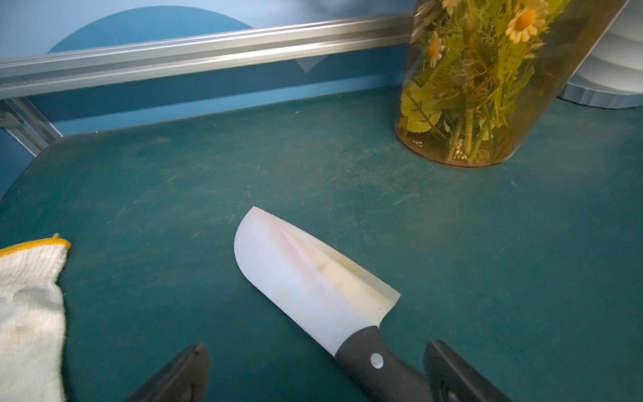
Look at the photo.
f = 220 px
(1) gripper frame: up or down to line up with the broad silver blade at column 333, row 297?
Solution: down
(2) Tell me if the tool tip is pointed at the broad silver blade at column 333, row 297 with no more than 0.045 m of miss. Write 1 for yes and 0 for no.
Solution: 1
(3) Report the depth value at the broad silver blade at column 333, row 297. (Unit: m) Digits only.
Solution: 0.15
